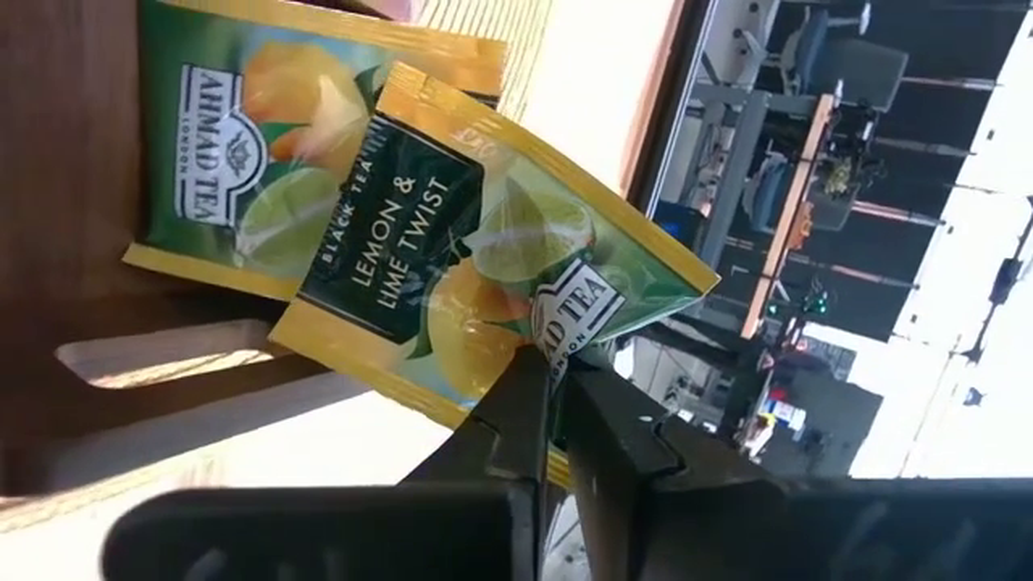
the green-and-yellow tea sachet @ (486,255) breadth (centimetres): 6
distance camera to the green-and-yellow tea sachet @ (486,255) (centimetres): 10
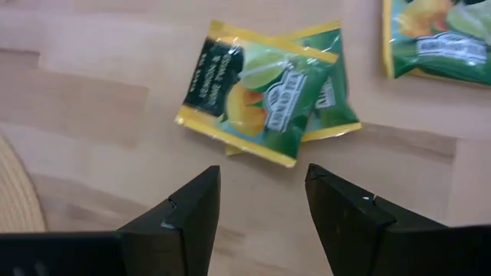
distance camera to the green-and-yellow tea sachet @ (259,76) (centimetres): 14
